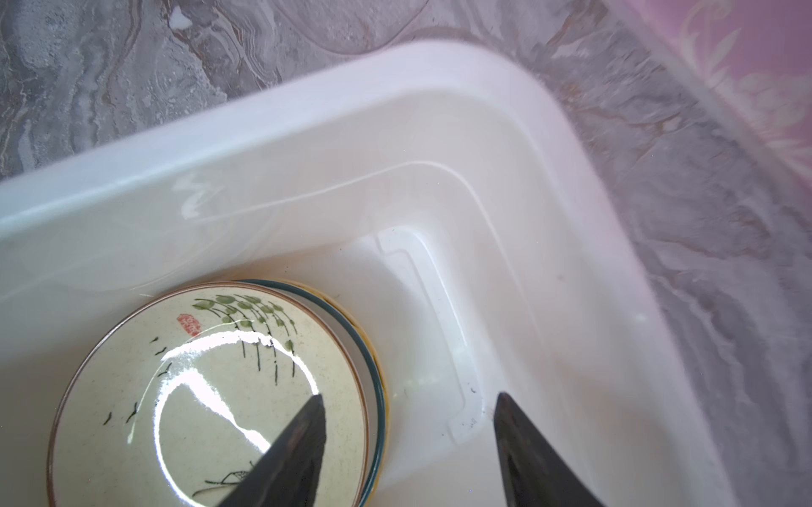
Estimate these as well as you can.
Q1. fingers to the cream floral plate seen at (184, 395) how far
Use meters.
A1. 0.176 meters

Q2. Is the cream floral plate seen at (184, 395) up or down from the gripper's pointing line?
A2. down

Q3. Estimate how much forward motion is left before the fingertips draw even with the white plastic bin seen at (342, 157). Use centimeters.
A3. 4.3 centimeters

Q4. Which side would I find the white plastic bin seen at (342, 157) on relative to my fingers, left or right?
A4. left

